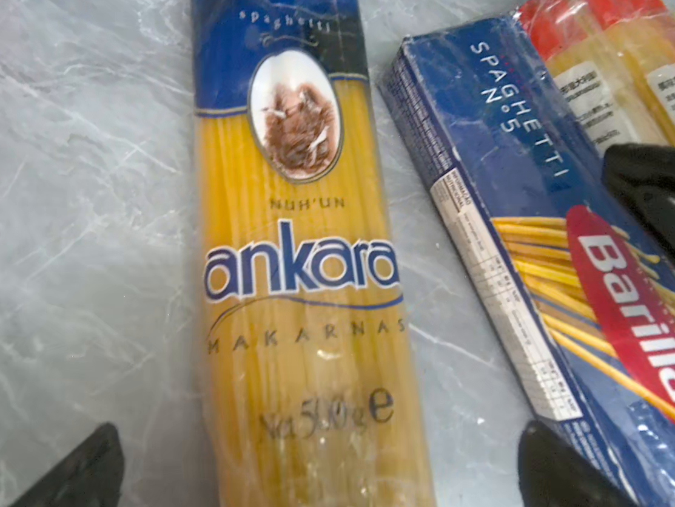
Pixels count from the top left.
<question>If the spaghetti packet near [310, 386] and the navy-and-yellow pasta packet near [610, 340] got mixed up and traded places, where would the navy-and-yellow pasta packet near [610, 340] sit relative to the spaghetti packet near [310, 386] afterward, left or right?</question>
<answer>Left</answer>
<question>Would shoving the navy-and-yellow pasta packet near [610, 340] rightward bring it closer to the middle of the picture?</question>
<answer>No</answer>
